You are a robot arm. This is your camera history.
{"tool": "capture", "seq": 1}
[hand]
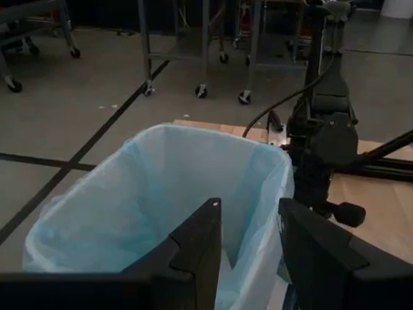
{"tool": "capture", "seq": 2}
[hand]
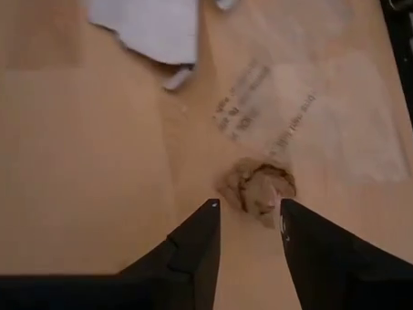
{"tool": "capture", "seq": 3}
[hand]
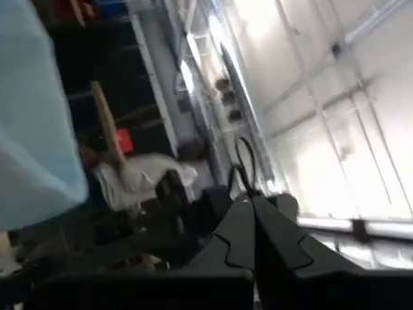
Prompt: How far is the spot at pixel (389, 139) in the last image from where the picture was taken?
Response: 2.49 meters

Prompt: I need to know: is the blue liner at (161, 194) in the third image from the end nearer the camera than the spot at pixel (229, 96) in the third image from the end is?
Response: Yep

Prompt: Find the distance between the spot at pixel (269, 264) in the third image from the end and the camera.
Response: 0.22 meters

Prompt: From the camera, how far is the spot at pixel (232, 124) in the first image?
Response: 2.61 meters

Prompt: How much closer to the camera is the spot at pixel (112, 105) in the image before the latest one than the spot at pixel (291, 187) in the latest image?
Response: 4.19 meters

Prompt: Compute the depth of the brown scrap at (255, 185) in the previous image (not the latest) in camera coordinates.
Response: 0.18 meters

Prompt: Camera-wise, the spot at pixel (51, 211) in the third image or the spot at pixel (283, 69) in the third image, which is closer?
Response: The spot at pixel (51, 211) in the third image

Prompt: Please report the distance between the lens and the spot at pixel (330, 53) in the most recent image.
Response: 2.94 meters

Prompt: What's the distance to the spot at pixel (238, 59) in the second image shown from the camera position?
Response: 0.21 meters

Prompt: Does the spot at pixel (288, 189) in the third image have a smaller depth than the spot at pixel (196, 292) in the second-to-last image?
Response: Nope

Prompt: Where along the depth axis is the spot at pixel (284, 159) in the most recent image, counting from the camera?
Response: 4.30 meters

